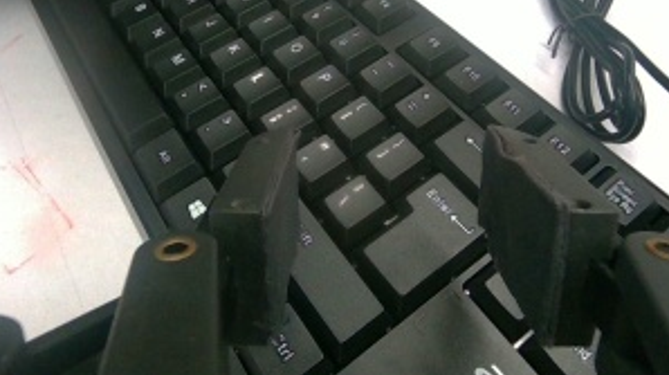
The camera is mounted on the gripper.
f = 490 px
Q1. Which horizontal direction in the frame leads the keyboard at x=254, y=43 to the key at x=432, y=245?
A1. Right

Q2. Moving the key toward the keyboard at x=254, y=43: up or down, as seen in the picture?
A2. Up

Q3. With an aperture of 2 inches, is the gripper wide enough for the key? True or false?
A3. True

